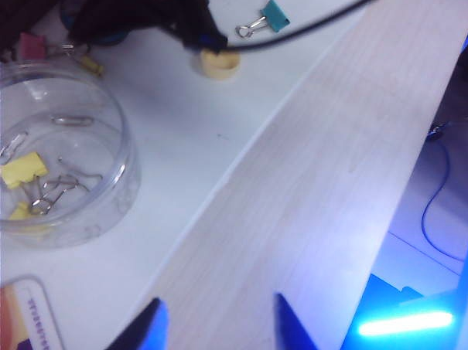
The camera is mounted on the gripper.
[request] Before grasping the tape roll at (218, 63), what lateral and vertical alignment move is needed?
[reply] About 0.023 metres to the left and 0.010 metres up.
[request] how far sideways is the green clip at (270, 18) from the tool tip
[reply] Roughly 0.021 metres to the right.
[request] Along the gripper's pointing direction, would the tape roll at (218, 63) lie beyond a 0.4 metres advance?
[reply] No.
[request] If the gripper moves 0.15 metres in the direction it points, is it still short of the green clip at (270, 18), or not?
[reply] Yes.
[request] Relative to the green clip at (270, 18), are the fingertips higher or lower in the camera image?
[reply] The fingertips are lower in the camera image.
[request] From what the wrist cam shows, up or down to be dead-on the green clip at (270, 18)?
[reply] Go up to aim at the green clip at (270, 18).
